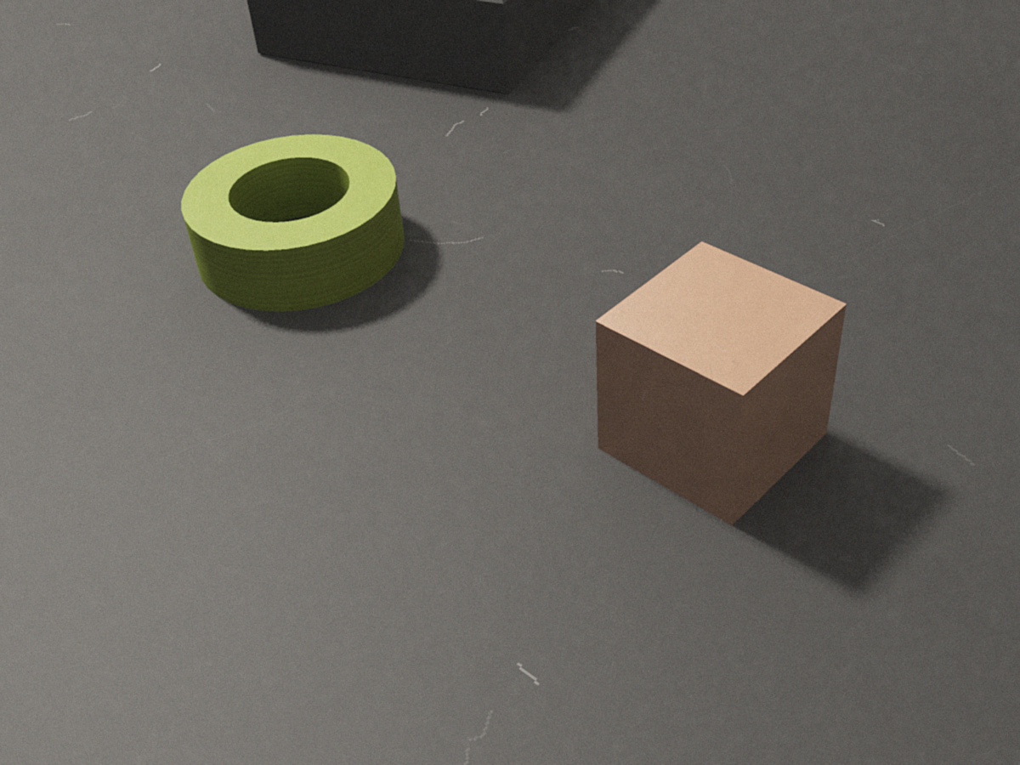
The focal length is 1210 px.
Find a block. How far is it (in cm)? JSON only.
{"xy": [716, 378], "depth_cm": 22.7}
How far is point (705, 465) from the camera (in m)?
0.242
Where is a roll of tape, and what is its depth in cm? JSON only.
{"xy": [301, 248], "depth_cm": 29.8}
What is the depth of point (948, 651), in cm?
22.0
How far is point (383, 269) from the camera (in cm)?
31.8
